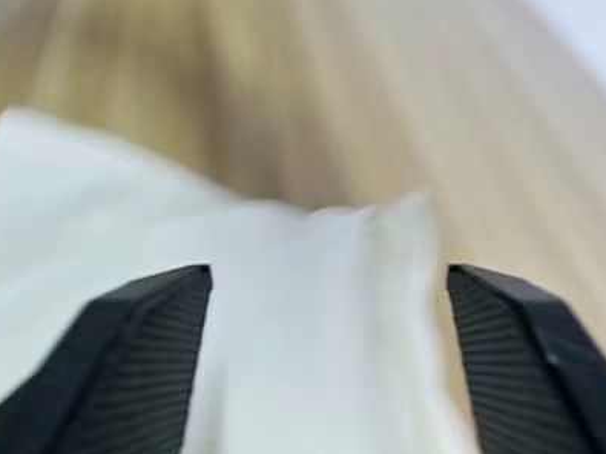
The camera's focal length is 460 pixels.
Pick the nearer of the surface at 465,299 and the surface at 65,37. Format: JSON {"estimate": "surface at 465,299"}
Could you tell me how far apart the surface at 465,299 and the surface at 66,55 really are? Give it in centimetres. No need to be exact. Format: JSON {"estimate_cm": 21}
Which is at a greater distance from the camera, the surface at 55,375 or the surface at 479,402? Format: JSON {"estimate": "surface at 479,402"}
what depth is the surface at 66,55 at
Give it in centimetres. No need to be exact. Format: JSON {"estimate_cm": 21}
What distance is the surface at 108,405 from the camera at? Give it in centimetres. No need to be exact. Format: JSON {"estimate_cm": 6}
